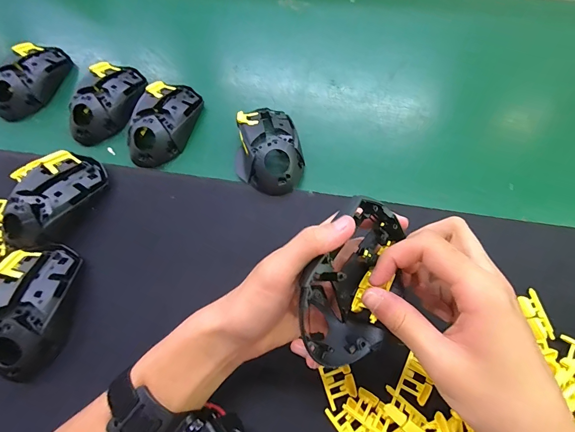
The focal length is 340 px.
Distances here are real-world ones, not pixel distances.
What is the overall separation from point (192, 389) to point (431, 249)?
19.0cm

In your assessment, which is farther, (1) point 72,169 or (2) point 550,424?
(1) point 72,169

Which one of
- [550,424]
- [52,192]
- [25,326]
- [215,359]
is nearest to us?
[550,424]

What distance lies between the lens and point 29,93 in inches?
17.64

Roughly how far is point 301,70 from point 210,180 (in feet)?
0.68

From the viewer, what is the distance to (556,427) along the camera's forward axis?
0.555 feet

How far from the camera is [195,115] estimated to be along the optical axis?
423 millimetres

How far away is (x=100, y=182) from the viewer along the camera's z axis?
379mm

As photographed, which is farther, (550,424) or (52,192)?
(52,192)

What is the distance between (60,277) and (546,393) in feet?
1.27

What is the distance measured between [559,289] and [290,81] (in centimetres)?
38.9

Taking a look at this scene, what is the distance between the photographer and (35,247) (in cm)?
35.1

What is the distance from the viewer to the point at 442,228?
0.23m

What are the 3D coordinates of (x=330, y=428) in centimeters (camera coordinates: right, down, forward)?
(3.7, 17.6, 27.9)

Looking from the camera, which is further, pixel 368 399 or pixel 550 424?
pixel 368 399

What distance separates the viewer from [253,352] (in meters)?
0.26

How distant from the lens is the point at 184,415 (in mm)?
247

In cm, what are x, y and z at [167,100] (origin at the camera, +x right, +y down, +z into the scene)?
(-14.0, -13.6, 41.0)

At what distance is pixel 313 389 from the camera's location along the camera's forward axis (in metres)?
0.30

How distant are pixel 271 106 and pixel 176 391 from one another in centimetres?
32.2

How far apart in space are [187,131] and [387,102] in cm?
25.2

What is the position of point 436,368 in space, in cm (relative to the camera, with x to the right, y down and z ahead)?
(8.7, 8.8, 19.2)

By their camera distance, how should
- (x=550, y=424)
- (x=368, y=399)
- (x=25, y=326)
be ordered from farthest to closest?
1. (x=25, y=326)
2. (x=368, y=399)
3. (x=550, y=424)
